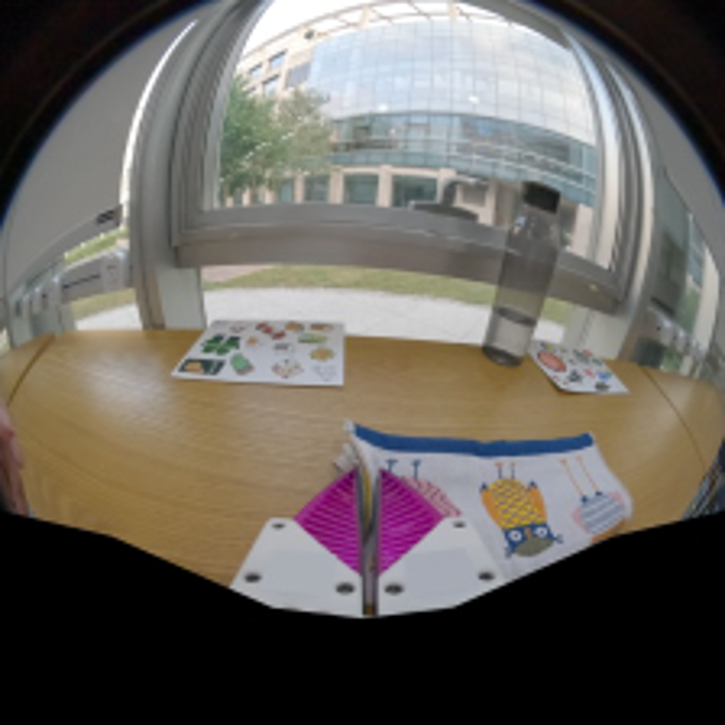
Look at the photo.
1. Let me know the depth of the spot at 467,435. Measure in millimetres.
Close to 493 millimetres.
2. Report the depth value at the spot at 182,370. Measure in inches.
Looks like 22.7 inches.
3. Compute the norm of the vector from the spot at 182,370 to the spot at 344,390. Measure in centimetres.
It comes to 39.3 centimetres.
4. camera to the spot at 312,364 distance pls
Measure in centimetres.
Roughly 64.1 centimetres from the viewpoint.
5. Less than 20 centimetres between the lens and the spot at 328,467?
No
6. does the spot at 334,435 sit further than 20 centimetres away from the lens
Yes
